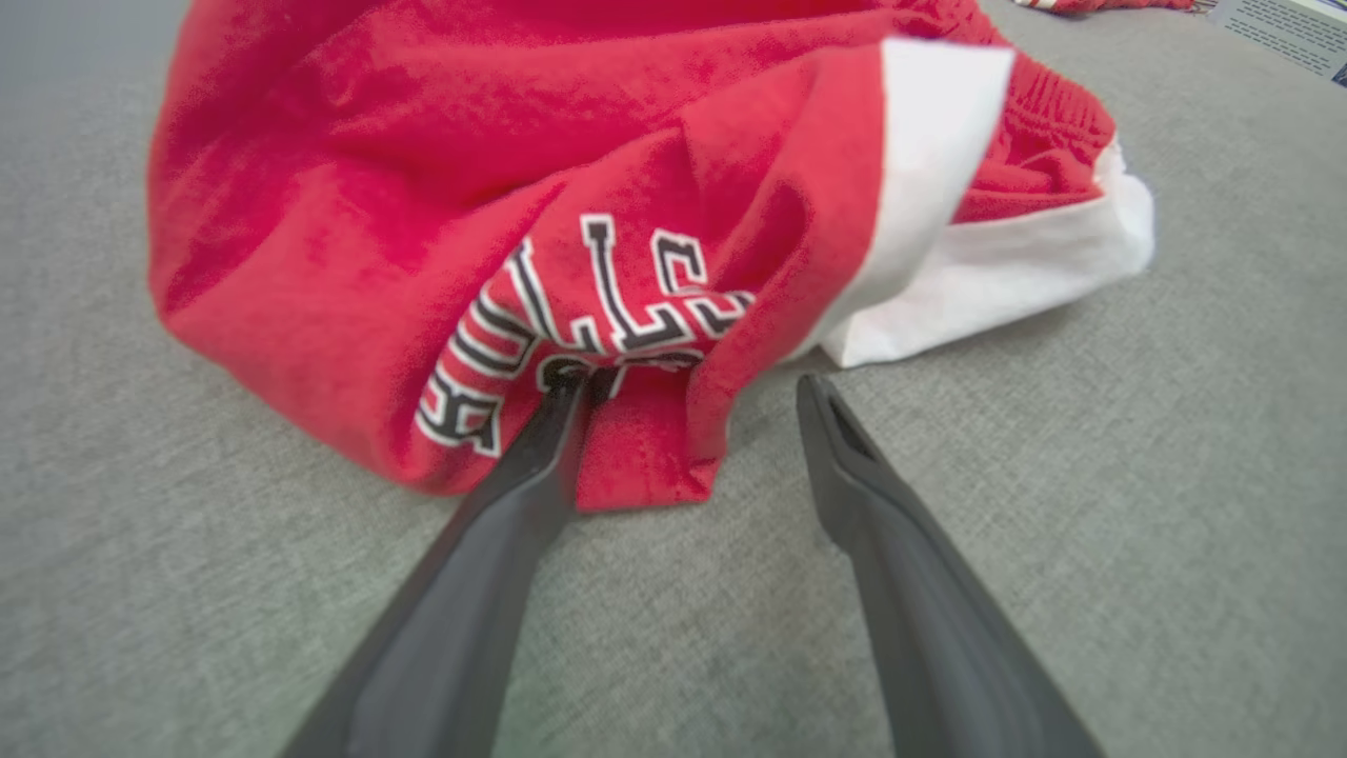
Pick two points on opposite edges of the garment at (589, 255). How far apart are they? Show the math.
Physical span ≈ 19.5 cm
Endpoints: (151, 255), (1149, 255)
Span in the image = 1149 − 151 = 998 px
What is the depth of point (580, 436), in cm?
9.2
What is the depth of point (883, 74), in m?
0.07
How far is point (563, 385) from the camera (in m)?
0.10
